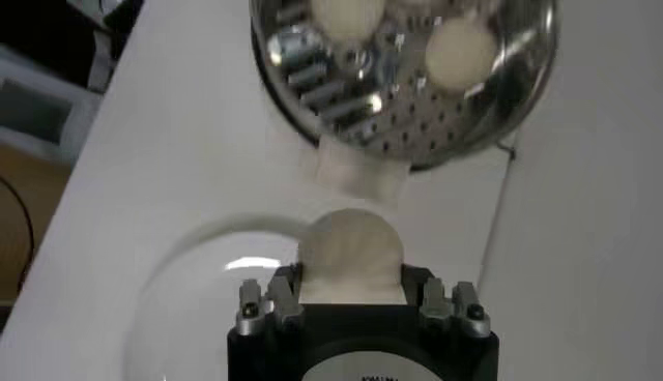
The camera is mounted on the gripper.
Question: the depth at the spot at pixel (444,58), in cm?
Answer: Looks like 35.2 cm.

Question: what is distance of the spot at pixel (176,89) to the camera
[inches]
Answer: Close to 18.4 in.

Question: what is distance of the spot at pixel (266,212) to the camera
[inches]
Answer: 18.8 in, roughly.

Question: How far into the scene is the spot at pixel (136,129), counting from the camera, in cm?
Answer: 45.4 cm from the camera.

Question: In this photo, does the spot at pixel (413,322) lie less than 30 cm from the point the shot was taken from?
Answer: Yes.

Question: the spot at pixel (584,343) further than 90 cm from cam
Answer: No.

